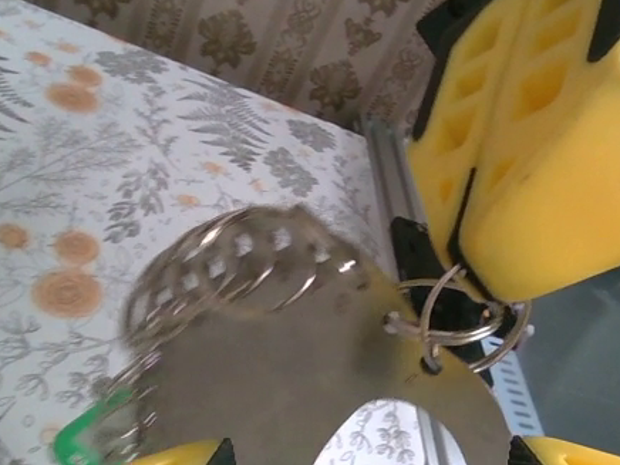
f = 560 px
From where the camera is, is point (600, 194) the more distant one compared to point (37, 366)? (yes/no)
Answer:
No.
For this image, determine the depth of point (428, 211). Roughly is fine.
Answer:
Approximately 10 centimetres.
Is point (41, 137) more than 30 centimetres from where the picture was taken? (yes/no)
Answer:
Yes.
What distance separates point (367, 13) from point (428, 211)? Roughly is fine.
Answer:
Just about 61 centimetres.
Camera distance of point (88, 212)? Roughly is fine.
Answer:
Around 42 centimetres.
distance from camera to point (367, 13)? Roughly is fine.
Answer:
I'd estimate 65 centimetres.
Checking: how far is point (83, 346) from my camera right now? Roughly is fine.
Answer:
Close to 34 centimetres.
